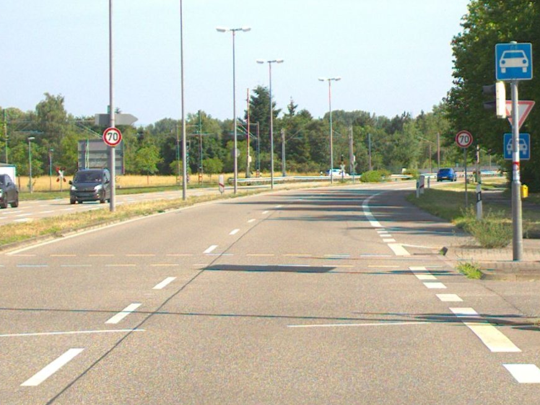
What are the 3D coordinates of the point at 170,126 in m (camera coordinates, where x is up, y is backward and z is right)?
(2.45, -68.86, -3.21)

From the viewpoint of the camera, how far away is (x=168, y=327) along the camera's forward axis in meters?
20.4

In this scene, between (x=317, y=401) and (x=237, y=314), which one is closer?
(x=317, y=401)

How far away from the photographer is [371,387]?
49.4ft

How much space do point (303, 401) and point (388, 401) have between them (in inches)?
22.5

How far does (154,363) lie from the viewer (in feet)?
55.8

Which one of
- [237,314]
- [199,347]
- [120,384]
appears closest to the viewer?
[120,384]

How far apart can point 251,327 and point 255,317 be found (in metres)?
1.52

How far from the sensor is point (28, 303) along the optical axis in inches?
948

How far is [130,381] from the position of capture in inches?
604

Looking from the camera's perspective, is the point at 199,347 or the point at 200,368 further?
the point at 199,347

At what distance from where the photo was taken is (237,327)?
806 inches

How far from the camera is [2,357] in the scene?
57.1ft

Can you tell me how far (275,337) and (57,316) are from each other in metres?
3.41

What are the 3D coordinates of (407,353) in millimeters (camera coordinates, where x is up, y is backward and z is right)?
(-1258, -17746, 1151)

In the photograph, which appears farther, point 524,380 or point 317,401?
point 524,380

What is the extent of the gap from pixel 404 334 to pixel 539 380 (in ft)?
13.9

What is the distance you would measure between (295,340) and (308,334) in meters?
0.76

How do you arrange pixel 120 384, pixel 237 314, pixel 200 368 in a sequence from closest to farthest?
1. pixel 120 384
2. pixel 200 368
3. pixel 237 314

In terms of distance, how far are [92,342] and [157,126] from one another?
50450mm

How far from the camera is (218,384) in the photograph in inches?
601

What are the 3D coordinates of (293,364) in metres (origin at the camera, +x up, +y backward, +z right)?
(-1.29, -16.97, 0.19)

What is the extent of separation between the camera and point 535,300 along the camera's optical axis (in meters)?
24.5
